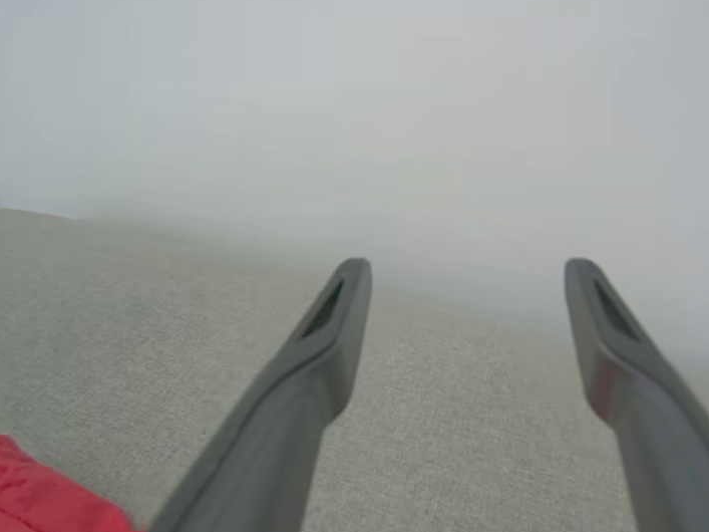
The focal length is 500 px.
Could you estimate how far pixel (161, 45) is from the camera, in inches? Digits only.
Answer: 25.7
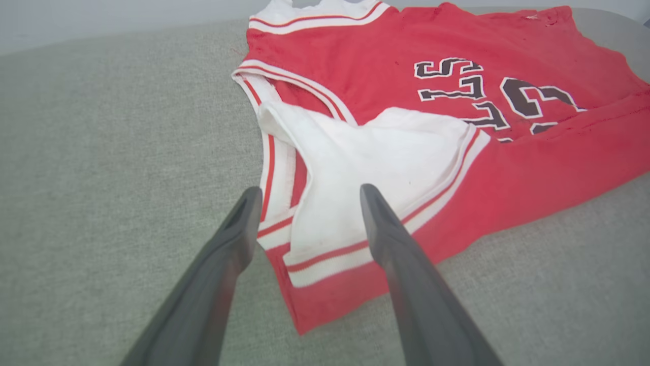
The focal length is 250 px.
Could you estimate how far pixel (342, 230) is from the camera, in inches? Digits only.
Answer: 5.5
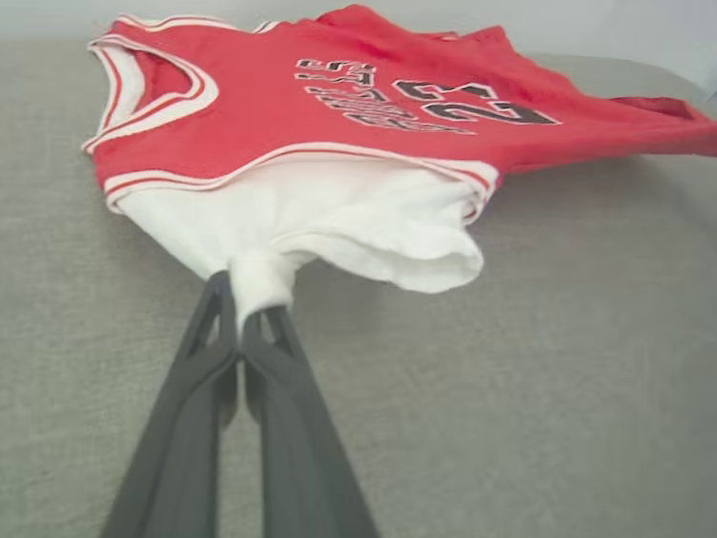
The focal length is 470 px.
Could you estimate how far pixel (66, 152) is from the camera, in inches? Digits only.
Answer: 9.2
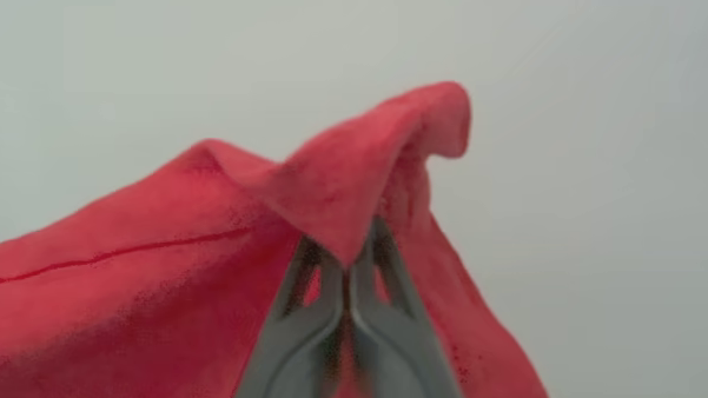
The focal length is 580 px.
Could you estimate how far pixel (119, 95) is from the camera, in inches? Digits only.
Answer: 29.5
